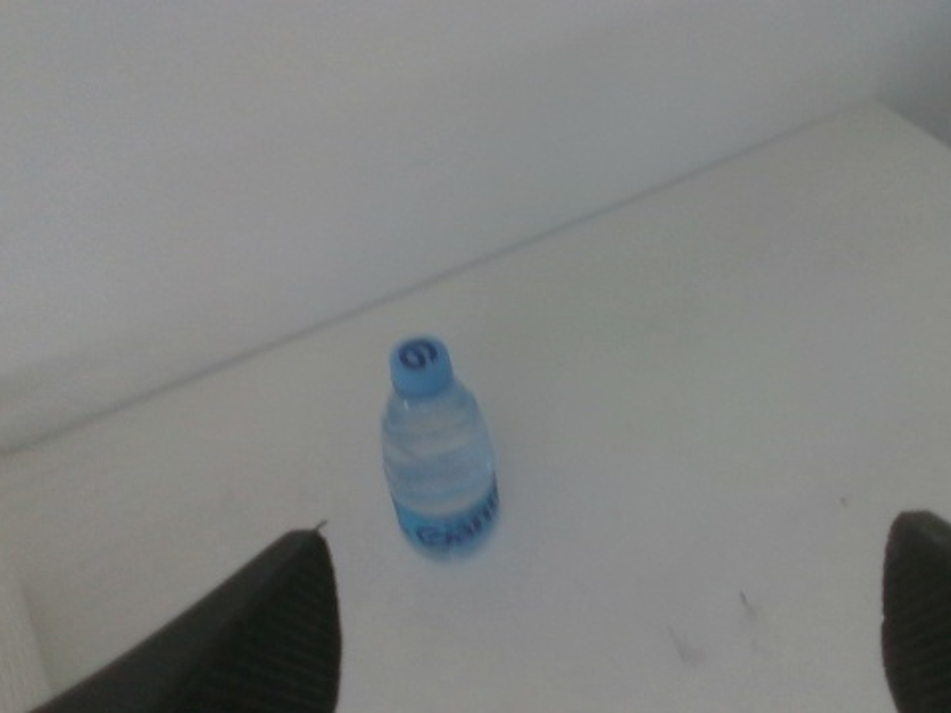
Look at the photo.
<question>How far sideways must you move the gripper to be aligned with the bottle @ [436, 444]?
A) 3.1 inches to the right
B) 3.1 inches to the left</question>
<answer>B</answer>
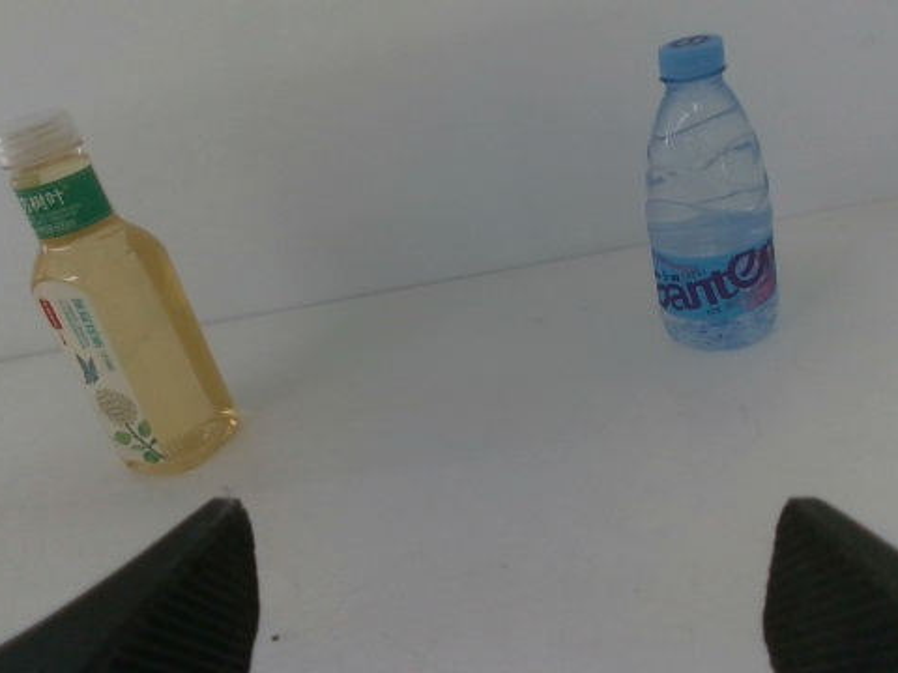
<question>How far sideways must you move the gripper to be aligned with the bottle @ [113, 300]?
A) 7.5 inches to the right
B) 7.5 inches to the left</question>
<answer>B</answer>
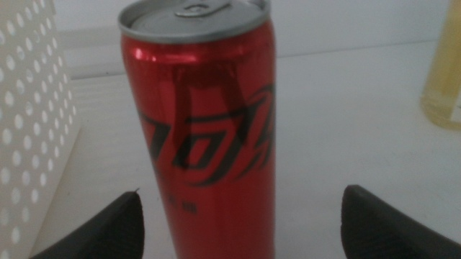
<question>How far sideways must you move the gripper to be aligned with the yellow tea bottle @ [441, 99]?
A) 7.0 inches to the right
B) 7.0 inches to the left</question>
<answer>A</answer>
